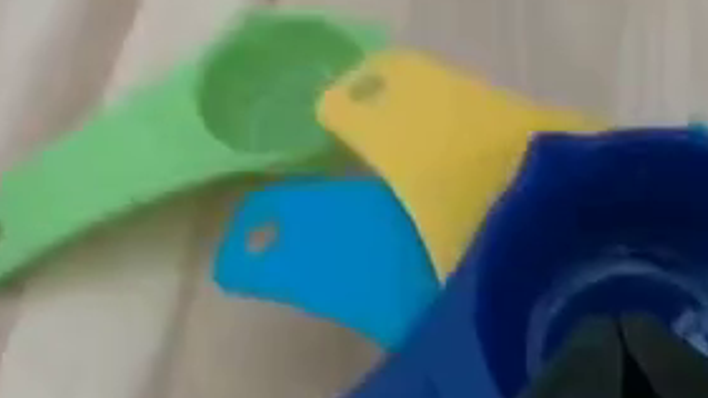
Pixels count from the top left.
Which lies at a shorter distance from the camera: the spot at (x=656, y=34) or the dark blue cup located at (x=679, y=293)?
the dark blue cup located at (x=679, y=293)

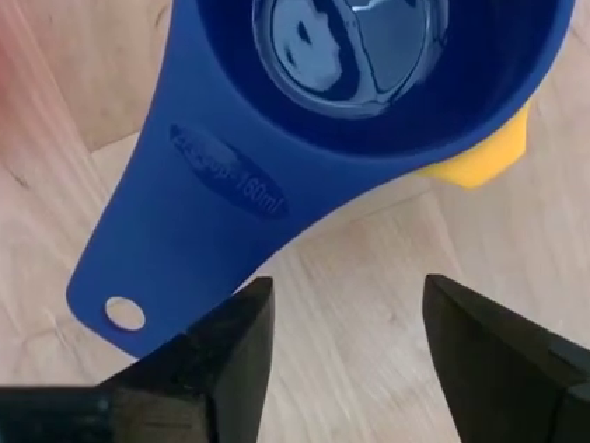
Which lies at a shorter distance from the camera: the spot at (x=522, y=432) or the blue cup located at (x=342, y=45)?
the spot at (x=522, y=432)

